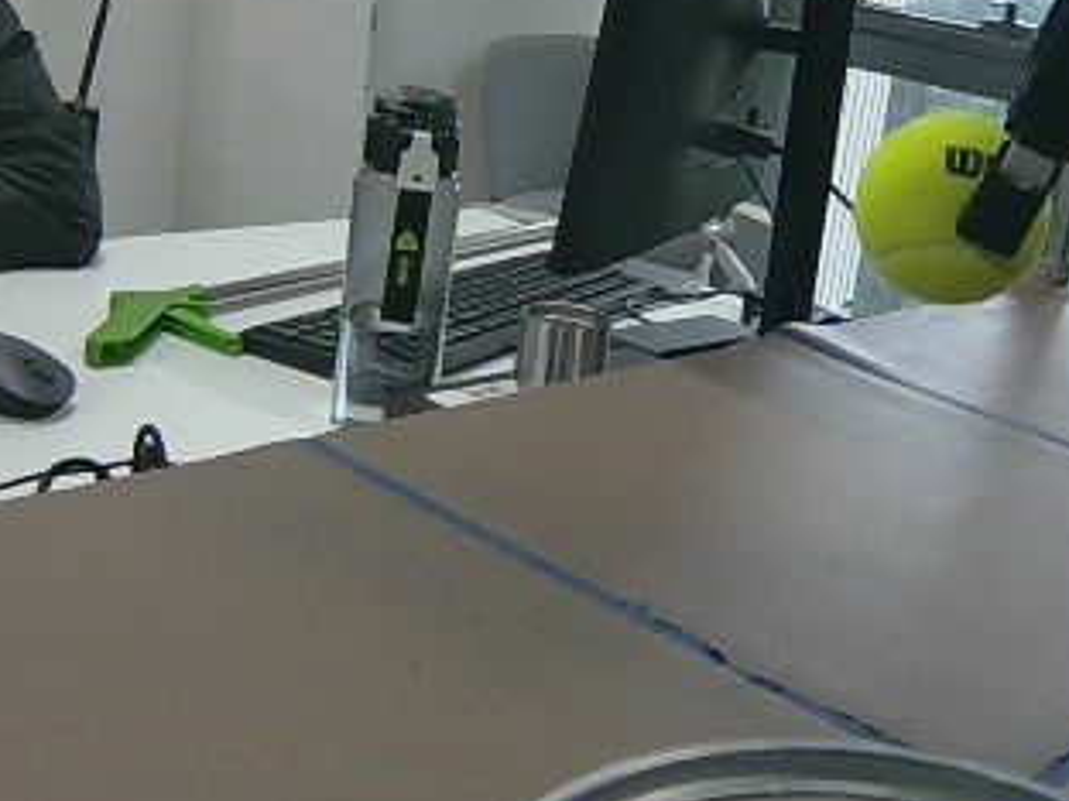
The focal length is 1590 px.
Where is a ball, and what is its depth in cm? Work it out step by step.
Position in the image: (923, 169)
Endpoints: (898, 129), (995, 294)
Apparent size = √((995 − 898)² + (294 − 129)²) = 191 px
Physical size ≈ 6.2 cm
Depth = focal length × physical size ÷ apparent size = 1590 × 6.2 ÷ 191 = 51.6 cm
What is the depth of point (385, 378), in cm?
104.3
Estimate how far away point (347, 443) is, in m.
0.79
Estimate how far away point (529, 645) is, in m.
0.61
